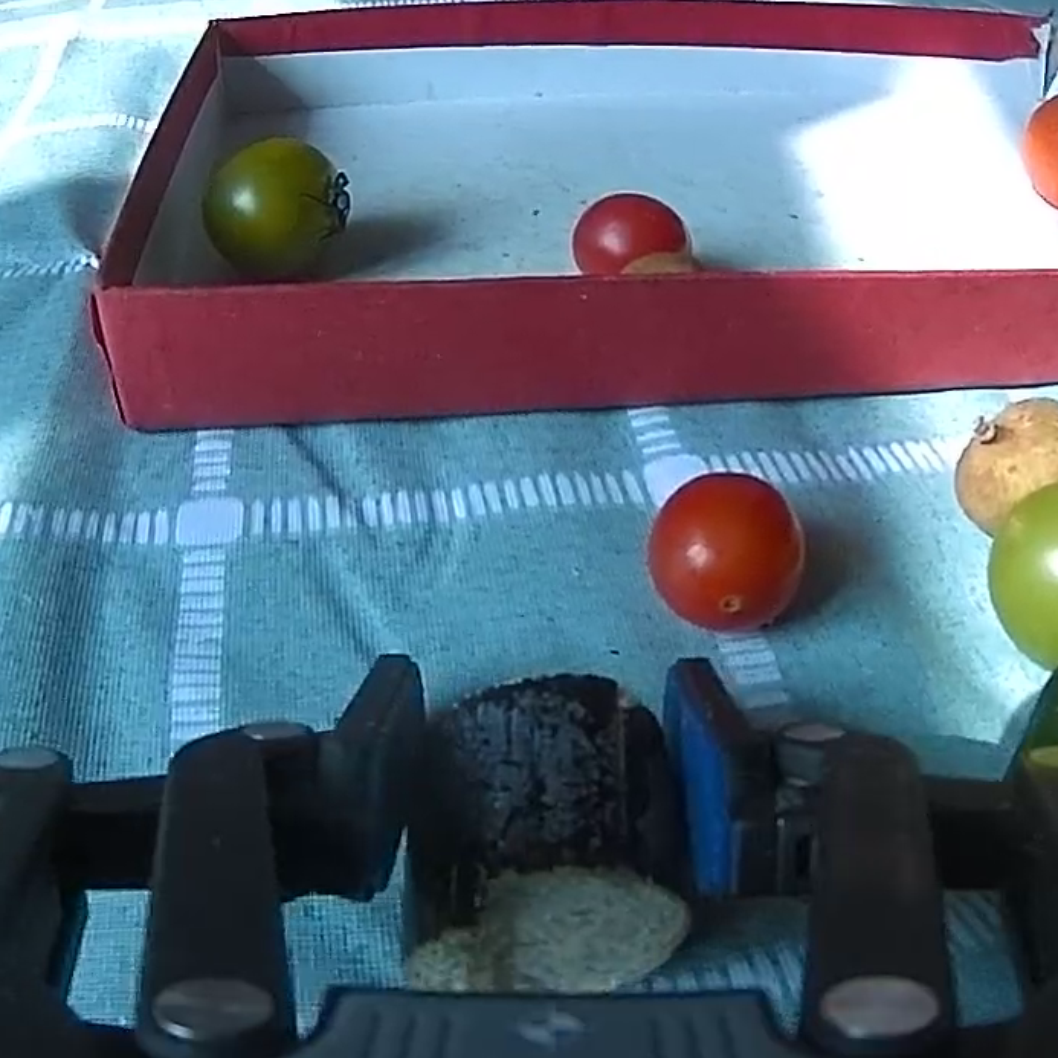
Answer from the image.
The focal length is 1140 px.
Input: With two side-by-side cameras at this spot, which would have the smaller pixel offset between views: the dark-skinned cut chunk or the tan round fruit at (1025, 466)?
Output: the tan round fruit
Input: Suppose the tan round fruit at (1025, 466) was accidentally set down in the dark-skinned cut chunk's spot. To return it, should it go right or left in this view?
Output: right
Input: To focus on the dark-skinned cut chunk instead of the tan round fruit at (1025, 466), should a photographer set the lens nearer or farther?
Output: nearer
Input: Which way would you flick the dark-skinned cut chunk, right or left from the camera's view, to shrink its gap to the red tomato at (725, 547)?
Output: right
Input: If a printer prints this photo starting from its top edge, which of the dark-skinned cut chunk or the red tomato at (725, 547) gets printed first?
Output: the red tomato
